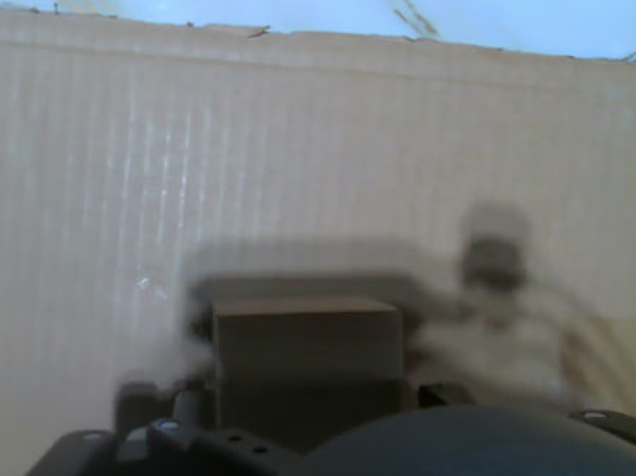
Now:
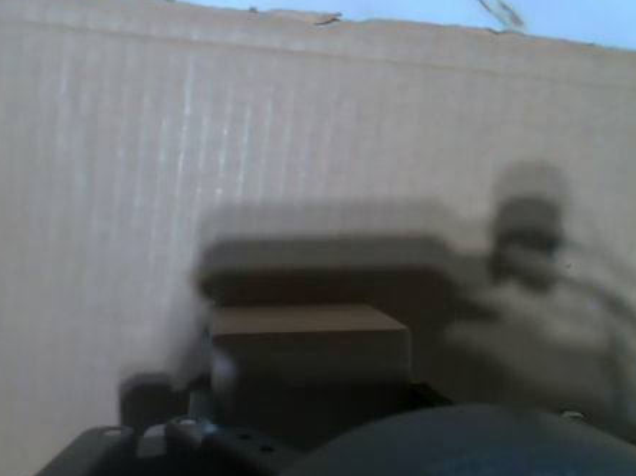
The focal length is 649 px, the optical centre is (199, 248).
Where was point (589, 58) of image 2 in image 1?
[498, 62]
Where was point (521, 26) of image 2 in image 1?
[434, 34]
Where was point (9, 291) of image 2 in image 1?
out of view
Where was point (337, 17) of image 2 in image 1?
[266, 30]
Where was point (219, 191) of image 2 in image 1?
[164, 193]
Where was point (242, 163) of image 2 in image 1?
[185, 165]
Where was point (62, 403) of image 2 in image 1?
[19, 401]
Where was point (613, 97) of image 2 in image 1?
[522, 96]
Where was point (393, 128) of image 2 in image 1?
[323, 130]
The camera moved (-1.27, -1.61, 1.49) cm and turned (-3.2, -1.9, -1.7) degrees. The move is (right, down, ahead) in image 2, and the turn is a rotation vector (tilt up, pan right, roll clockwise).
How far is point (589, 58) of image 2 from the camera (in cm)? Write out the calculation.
In image 1: (498, 62)
Lens distortion: small
Corrected for the turn = (498, 62) rotated by (3.2, 1.9, 1.7) degrees = (536, 28)
Disparity in x = 536 - 589 = -53 px
Pixels from centre = 536 - 199 = 337 px
Depth = (focal length × move right - pixels from centre × move ahead) / disparity = (649 × (-1.27) - 337 × 1.49) / (-53) = (-824.23 - 502.13) / (-53) = -1326.36 / (-53) = 25.0 cm
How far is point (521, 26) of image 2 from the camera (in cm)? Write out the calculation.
In image 1: (434, 34)
Lens distortion: small
Corrected for the turn = (434, 34) rotated by (3.2, 1.9, 1.7) degrees = (471, -2)
Disparity in x = 471 - 521 = -50 px
Pixels from centre = 471 - 199 = 272 px
Depth = (focal length × move right - pixels from centre × move ahead) / disparity = (649 × (-1.27) - 272 × 1.49) / (-50) = (-824.23 - 405.28) / (-50) = -1229.51 / (-50) = 24.6 cm
